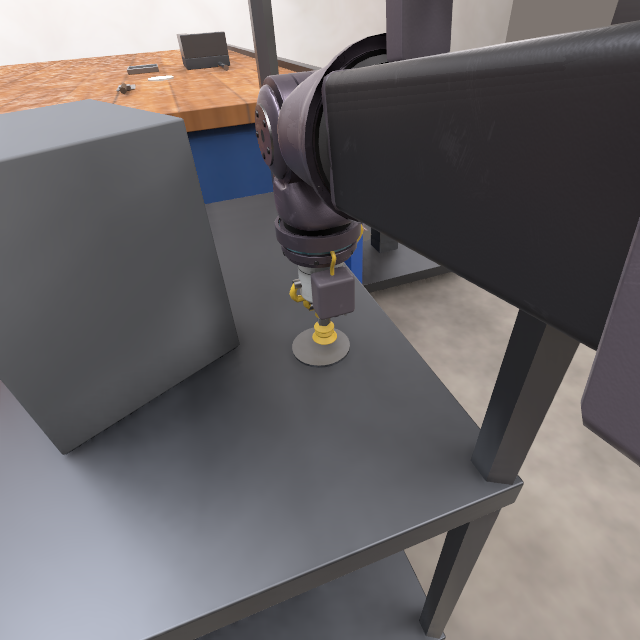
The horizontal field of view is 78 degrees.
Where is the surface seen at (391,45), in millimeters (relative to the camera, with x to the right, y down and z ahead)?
(27, -104, 147)

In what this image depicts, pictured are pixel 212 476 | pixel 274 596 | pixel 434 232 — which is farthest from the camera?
pixel 212 476

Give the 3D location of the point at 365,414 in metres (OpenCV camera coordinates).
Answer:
(0.039, 0.081, 0.336)

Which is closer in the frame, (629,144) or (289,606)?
(629,144)

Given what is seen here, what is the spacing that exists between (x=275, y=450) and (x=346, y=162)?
0.231 m

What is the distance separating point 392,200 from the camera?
141mm

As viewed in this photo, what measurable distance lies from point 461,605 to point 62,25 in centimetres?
358.6

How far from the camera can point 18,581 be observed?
0.820 feet

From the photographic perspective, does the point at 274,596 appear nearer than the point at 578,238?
No

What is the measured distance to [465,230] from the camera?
10.9 cm

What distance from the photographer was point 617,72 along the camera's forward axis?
0.064 metres

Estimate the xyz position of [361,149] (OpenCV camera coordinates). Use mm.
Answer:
(16, -66, 152)

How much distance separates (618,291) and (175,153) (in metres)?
0.295

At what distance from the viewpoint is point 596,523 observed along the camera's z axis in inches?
37.71

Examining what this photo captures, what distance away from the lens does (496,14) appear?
131.56 inches

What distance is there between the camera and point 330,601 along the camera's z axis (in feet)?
1.866

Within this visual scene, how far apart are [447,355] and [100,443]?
4.238ft

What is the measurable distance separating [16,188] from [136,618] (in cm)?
26.3

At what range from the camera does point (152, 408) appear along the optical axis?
1.166ft

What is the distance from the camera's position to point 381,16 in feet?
10.059

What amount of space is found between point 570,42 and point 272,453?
0.982ft

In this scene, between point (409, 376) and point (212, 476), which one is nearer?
point (212, 476)

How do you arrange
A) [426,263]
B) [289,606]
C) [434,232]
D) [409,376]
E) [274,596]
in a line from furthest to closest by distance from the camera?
[426,263]
[289,606]
[409,376]
[274,596]
[434,232]
